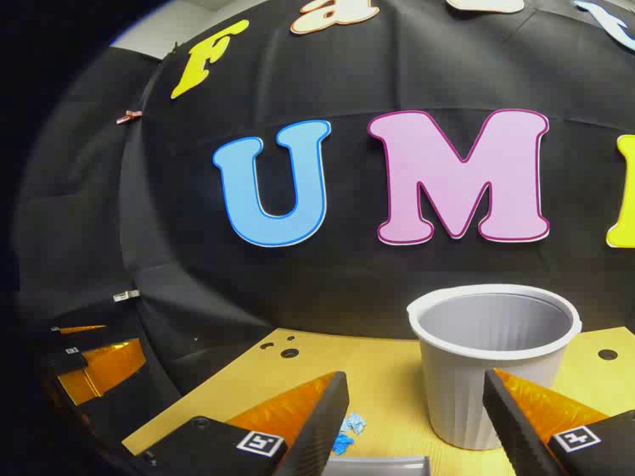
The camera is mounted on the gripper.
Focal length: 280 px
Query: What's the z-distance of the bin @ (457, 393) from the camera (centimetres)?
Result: 22.8
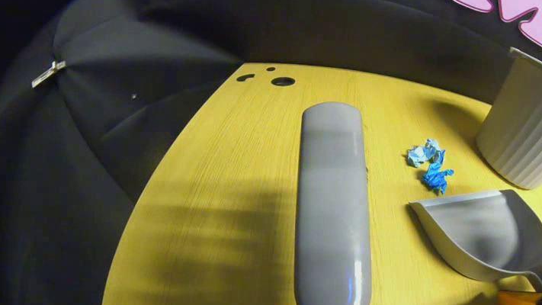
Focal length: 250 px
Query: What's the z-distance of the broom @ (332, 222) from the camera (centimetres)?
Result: 9.9
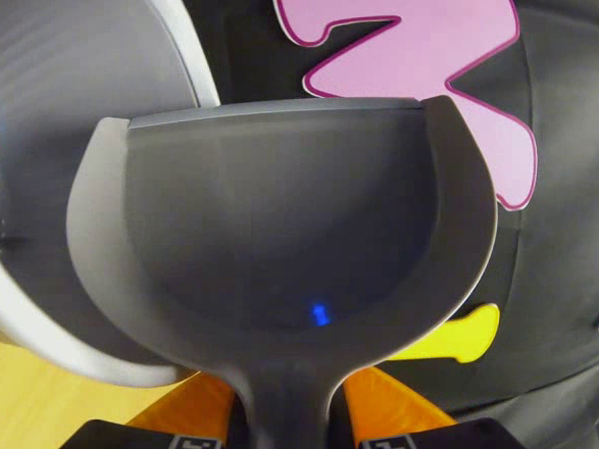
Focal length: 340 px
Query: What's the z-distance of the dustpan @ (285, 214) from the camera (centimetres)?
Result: 16.5
